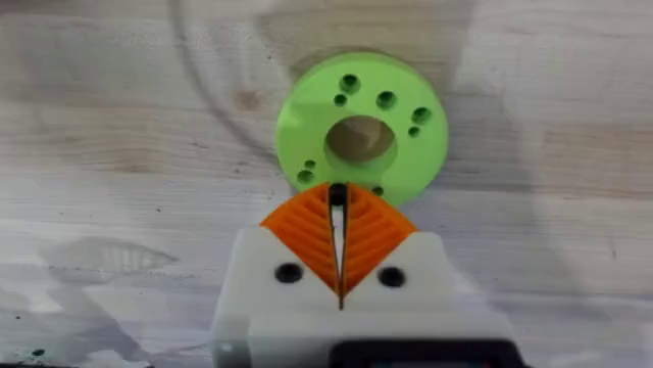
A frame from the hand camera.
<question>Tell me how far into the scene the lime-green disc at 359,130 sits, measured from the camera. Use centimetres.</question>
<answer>roughly 20.9cm</answer>
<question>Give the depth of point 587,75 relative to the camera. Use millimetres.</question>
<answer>roughly 187mm</answer>
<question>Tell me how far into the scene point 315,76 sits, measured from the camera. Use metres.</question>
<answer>roughly 0.177m</answer>
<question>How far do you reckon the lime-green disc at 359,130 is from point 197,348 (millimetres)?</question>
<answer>roughly 266mm</answer>
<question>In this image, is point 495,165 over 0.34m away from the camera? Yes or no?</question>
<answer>no</answer>
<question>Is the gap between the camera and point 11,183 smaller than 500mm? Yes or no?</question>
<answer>yes</answer>
